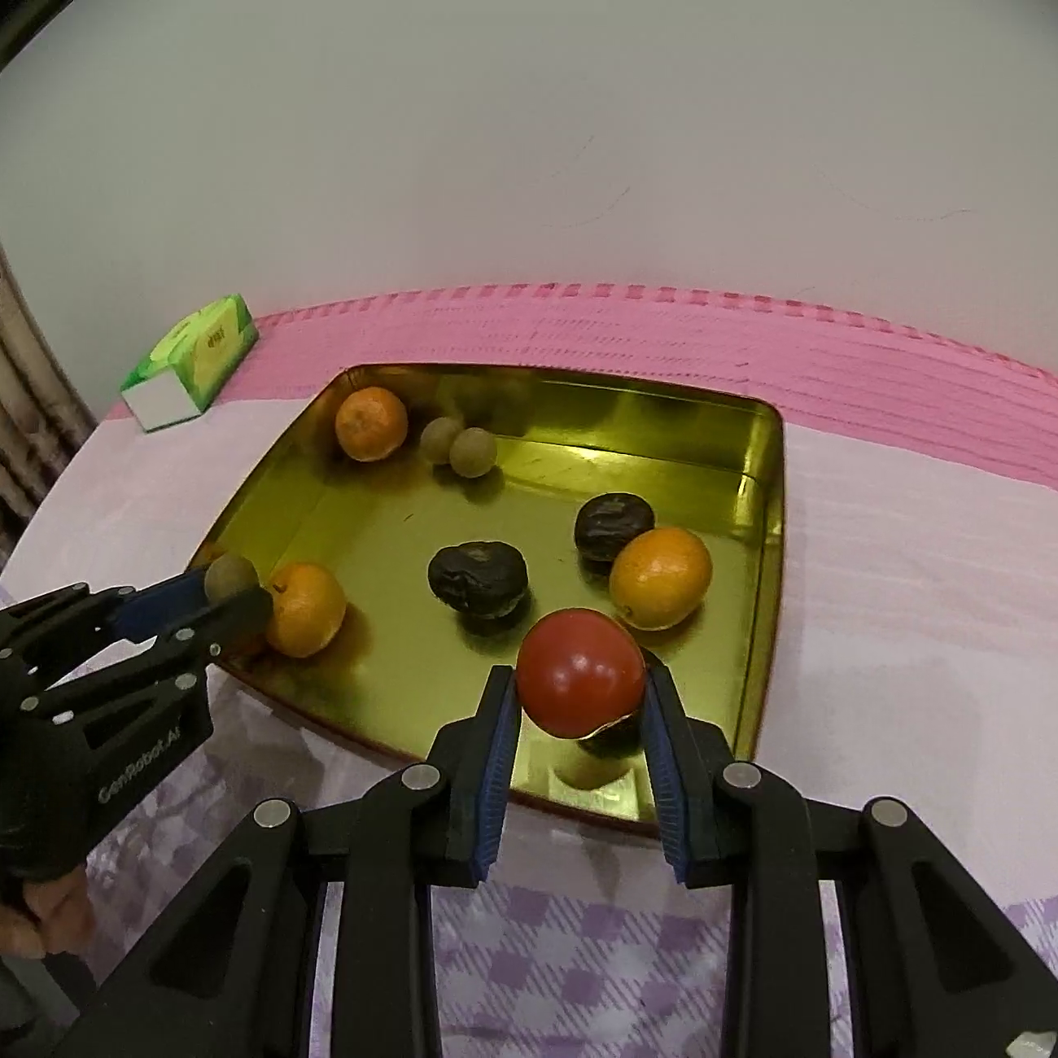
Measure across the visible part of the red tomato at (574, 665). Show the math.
True span ≈ 2.9 cm
Edges: (548, 614), (606, 726)
Span in pixels = √((606 - 548)² + (726 - 614)²) = 126 px
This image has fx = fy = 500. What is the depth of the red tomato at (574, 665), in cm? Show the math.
Distance from the camera = focal length · true span / span in pixels = 500 · 2.9 / 126 = 11.5 cm
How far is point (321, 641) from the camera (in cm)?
19.1
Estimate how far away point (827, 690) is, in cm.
17.5
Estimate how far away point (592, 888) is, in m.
0.142
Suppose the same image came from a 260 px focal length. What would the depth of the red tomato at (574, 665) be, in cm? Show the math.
Distance from the camera = focal length · true span / span in pixels = 260 · 2.9 / 126 = 6.0 cm
